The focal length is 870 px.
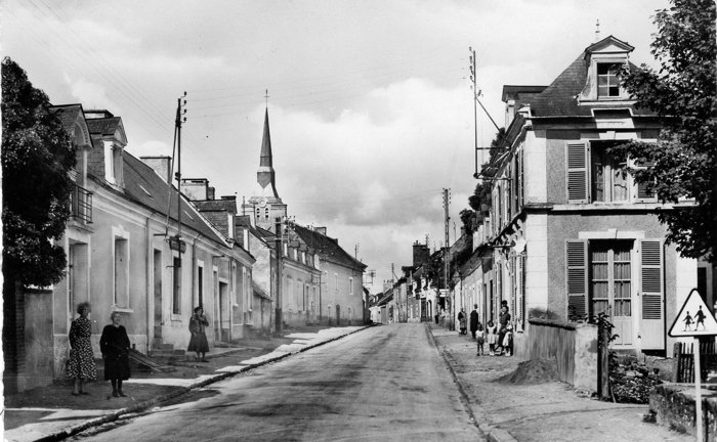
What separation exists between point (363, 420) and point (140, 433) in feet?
9.94

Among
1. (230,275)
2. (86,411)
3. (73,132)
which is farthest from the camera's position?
(230,275)

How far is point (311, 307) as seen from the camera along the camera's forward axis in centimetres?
6900

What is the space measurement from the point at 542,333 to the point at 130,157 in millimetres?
18972

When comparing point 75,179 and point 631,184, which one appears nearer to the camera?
point 75,179

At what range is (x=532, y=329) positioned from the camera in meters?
20.8

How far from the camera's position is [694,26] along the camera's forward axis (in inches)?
447

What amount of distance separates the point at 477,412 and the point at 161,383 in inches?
304

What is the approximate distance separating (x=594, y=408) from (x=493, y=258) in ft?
69.4

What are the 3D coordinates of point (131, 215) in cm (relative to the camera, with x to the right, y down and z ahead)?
(-626, -16, 2400)

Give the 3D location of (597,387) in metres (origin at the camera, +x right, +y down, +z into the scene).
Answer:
(3.89, 2.71, 14.16)

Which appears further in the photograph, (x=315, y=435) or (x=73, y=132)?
(x=73, y=132)

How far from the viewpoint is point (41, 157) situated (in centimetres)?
1260

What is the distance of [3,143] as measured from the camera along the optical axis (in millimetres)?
12172

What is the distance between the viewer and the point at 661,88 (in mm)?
11906

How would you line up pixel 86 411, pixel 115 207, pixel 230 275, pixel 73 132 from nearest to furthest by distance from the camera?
pixel 86 411 → pixel 73 132 → pixel 115 207 → pixel 230 275

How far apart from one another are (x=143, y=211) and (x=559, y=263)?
11727 mm

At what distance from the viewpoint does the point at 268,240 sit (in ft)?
203

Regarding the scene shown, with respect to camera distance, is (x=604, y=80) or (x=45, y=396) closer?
(x=45, y=396)

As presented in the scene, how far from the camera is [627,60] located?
23.8 metres

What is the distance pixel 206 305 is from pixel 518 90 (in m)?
14.2

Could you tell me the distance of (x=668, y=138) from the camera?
12.1 meters

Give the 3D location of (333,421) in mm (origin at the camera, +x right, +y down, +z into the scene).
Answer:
(-347, 2766, 12008)
